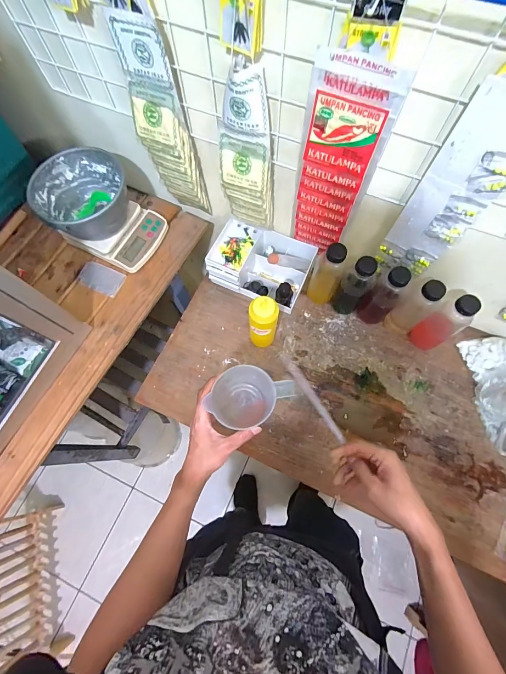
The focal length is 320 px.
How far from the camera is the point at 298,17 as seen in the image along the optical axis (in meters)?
0.39

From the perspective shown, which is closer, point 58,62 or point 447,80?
point 447,80

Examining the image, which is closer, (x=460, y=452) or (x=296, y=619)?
(x=296, y=619)

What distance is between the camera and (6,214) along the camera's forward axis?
2.607 feet

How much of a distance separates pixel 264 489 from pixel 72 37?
1446 mm

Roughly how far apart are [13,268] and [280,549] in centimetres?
82.8

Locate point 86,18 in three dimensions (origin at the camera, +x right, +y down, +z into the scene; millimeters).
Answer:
(-261, -499, 497)

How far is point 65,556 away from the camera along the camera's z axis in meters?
1.29

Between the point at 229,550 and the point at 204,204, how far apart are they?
0.71 meters

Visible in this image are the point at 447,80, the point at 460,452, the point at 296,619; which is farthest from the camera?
the point at 460,452

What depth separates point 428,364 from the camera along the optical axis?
75.9 centimetres

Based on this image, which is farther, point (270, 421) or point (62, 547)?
point (62, 547)

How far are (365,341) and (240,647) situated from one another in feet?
2.08

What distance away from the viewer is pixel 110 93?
60.7 cm

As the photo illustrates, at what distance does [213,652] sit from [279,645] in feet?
0.21

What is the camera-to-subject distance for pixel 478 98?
1.191 feet

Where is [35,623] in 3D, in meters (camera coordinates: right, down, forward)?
(-0.746, 0.986, 1.092)

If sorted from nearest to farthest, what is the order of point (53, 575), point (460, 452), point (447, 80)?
point (447, 80)
point (460, 452)
point (53, 575)

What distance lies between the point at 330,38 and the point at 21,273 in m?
0.77

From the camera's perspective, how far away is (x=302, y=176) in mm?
545

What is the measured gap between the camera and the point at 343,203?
22.08 inches

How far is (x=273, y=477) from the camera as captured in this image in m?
1.35

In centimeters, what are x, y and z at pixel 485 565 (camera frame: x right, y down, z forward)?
(45.0, 44.3, 61.5)
